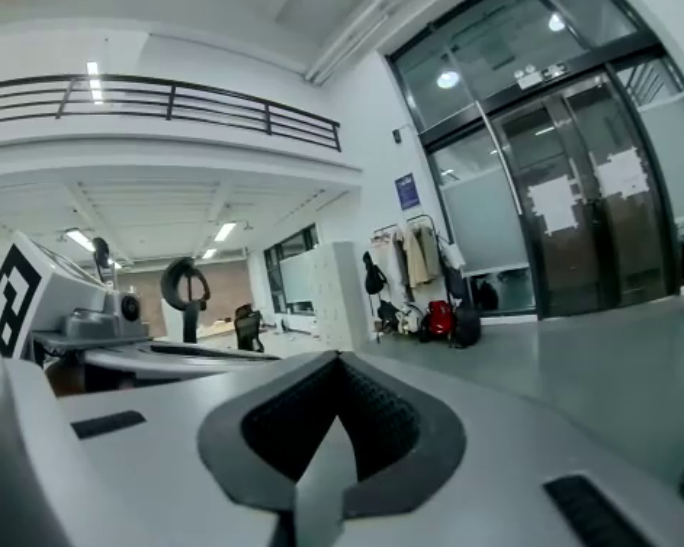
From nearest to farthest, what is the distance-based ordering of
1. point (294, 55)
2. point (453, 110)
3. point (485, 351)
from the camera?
point (485, 351)
point (453, 110)
point (294, 55)

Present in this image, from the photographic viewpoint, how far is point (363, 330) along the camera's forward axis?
12.123 ft

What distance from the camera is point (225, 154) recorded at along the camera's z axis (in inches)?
79.50

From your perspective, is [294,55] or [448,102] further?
[294,55]

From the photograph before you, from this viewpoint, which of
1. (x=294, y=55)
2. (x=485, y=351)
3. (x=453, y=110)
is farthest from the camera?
(x=294, y=55)

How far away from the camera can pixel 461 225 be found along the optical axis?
106.71 inches

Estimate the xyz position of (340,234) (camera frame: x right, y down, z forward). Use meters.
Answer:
(-0.027, -0.719, 3.976)

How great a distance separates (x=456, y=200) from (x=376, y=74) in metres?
2.454

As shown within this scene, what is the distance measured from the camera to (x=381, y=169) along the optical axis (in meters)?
3.071

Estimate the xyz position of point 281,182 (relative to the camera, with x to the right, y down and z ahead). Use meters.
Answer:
(-0.816, -1.208, 2.699)

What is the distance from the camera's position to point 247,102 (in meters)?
2.431

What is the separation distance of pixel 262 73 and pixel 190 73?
4.017 feet

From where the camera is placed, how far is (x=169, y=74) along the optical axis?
173.4cm

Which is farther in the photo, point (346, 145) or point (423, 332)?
point (346, 145)

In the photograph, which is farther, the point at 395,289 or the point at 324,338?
the point at 324,338

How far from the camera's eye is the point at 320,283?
3881 millimetres

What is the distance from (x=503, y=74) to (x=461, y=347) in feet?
11.356

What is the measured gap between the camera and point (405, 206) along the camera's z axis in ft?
9.520

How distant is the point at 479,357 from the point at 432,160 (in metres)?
2.606

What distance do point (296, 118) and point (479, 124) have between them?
2.714 metres

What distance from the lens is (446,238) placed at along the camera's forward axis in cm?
274.2

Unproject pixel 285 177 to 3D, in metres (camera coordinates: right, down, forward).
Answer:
(-0.733, -1.225, 2.603)

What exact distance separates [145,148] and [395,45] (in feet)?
13.249
